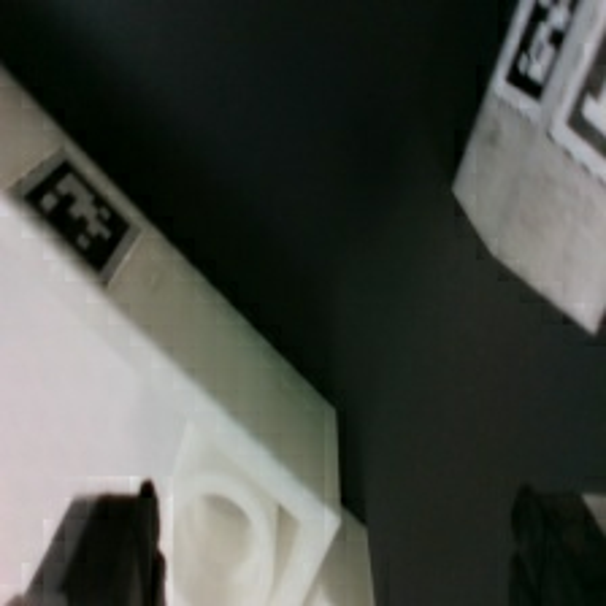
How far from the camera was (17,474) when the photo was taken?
0.481ft

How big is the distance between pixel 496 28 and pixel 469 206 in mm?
29

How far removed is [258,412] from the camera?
11.5 centimetres

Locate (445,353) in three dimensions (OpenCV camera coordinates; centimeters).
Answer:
(4.5, 1.0, 13.9)

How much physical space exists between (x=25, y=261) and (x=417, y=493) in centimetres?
12.5

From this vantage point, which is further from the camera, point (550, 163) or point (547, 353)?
point (547, 353)

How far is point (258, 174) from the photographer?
125 mm

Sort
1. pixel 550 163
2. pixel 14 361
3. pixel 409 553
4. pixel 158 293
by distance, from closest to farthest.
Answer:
1. pixel 550 163
2. pixel 158 293
3. pixel 14 361
4. pixel 409 553

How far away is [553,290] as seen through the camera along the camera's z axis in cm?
9.9

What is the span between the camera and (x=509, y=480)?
15.1cm

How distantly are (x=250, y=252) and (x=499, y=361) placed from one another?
0.271 feet

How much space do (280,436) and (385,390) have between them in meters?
0.04

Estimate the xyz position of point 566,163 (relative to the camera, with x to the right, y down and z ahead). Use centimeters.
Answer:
(5.6, -1.6, 9.2)

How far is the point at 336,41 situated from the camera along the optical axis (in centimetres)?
11.7

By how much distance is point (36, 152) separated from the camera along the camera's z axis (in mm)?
110

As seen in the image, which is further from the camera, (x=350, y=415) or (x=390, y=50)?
(x=350, y=415)

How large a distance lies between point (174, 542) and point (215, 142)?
0.211ft

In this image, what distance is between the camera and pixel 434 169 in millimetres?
125

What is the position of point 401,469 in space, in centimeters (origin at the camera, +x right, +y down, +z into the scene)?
(3.3, 3.4, 14.9)

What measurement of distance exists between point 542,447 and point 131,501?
13.3 cm

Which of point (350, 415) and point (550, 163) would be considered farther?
point (350, 415)

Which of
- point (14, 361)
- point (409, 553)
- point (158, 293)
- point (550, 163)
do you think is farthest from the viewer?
point (409, 553)

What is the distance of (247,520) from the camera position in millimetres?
134
